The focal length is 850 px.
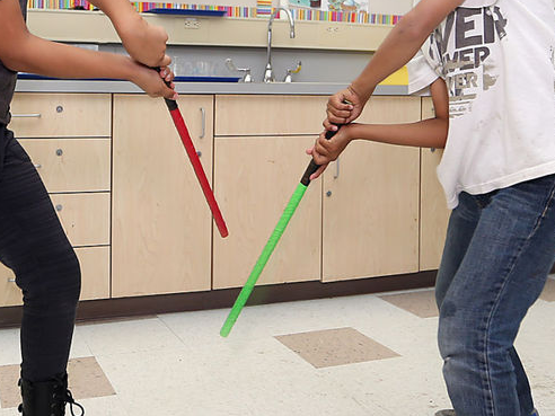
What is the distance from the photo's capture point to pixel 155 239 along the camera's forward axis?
109 inches

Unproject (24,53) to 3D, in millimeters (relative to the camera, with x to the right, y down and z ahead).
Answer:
(-375, -230, 1263)

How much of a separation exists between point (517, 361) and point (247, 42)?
2.03 meters

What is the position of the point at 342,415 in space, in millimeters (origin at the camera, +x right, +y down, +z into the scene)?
(147, 467, 1939)

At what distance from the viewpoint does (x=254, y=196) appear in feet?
9.51

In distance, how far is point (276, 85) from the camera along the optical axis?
2890 mm

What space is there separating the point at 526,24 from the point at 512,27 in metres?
0.02

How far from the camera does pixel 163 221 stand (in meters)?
2.77

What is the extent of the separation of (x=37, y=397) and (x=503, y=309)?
0.87 metres

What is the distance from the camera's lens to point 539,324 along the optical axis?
2.73 meters

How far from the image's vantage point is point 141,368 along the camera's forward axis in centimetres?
227

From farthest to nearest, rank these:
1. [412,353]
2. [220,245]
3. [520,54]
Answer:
[220,245], [412,353], [520,54]

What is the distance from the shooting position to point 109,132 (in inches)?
105

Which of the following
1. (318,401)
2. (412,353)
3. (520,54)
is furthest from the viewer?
(412,353)

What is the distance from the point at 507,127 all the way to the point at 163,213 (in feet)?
5.23

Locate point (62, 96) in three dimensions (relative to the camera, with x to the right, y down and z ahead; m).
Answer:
(-0.66, -0.34, 2.61)

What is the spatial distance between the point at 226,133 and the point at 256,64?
659 mm

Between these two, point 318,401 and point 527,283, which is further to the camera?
point 318,401

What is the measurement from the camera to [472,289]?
4.45 ft

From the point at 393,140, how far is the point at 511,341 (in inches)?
16.9

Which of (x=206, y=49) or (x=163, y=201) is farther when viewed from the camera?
(x=206, y=49)

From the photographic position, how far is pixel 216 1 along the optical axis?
131 inches

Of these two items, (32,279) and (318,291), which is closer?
(32,279)
